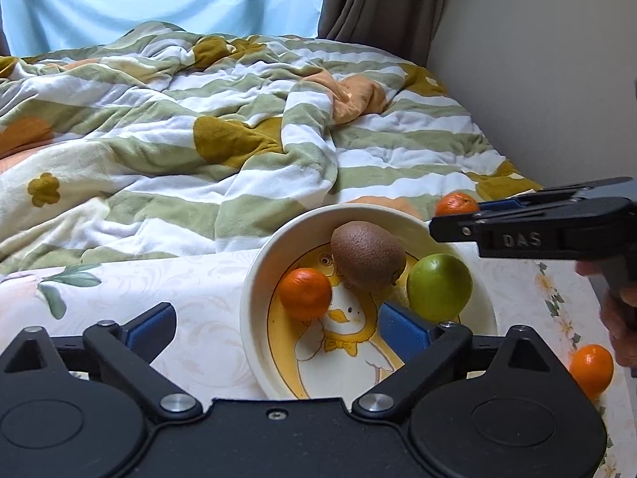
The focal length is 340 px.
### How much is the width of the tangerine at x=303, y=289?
0.035 m or so.

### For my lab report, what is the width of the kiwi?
I'd estimate 0.059 m.

